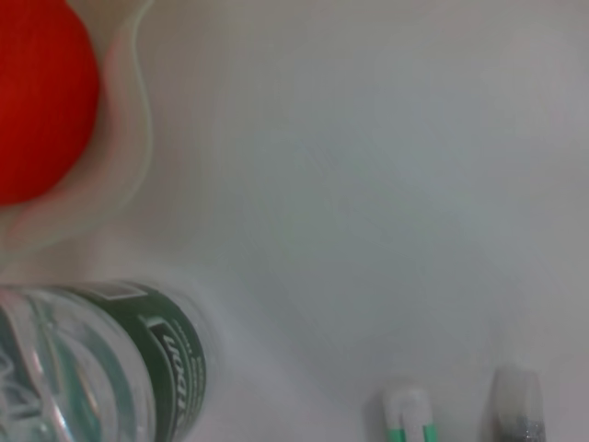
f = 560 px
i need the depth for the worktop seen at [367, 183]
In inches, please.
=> About 8 inches.
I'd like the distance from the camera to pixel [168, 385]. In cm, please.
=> About 13 centimeters.
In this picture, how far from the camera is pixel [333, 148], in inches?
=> About 8 inches.
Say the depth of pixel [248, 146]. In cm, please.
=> About 20 centimeters.
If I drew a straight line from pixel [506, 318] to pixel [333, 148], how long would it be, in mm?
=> About 84 millimeters.
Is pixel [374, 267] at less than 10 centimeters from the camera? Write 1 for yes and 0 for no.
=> 0
